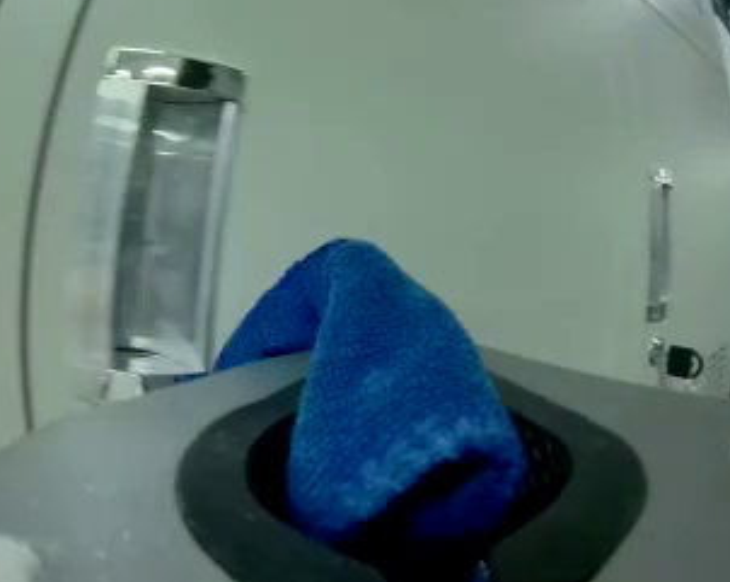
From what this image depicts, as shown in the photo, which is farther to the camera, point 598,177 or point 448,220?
point 598,177

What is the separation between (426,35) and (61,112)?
5.07 inches

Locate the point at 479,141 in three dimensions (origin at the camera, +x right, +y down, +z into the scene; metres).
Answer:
(0.047, -0.059, 0.134)

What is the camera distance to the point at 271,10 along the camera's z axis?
0.093m

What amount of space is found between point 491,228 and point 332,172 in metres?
0.071

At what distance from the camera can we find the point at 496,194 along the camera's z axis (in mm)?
142

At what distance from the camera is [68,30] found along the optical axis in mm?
72

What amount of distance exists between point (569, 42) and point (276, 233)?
18.4cm

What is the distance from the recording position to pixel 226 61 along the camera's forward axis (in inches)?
3.62

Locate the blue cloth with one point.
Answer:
(383, 390)

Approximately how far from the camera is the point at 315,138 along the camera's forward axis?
0.356 ft

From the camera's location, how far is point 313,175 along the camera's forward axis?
11.1cm

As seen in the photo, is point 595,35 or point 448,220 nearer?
point 448,220

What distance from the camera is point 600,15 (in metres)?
0.158

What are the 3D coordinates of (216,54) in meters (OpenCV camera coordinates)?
(-0.047, -0.068, 0.090)

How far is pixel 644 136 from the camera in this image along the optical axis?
0.621ft

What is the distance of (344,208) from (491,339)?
84 millimetres

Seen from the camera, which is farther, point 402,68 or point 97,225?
point 402,68
